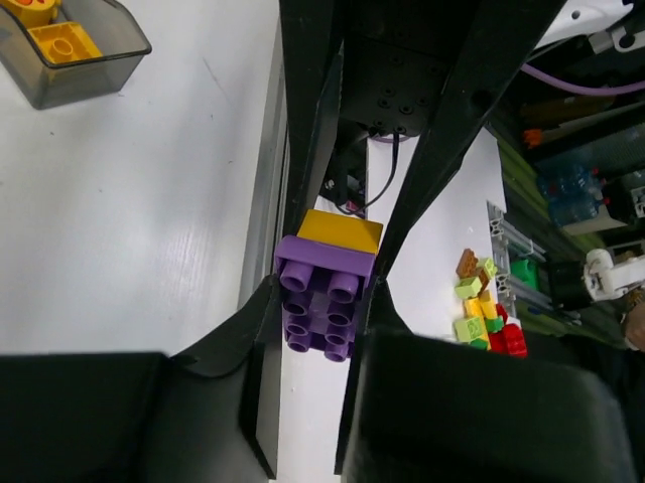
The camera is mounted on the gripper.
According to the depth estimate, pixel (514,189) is 3.412 m from the camera.
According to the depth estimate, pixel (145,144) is 0.345 m from the camera.
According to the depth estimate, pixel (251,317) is 0.104 m from the camera.
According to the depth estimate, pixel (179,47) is 0.397 m from the camera.
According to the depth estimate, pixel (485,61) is 0.117 m from the camera.
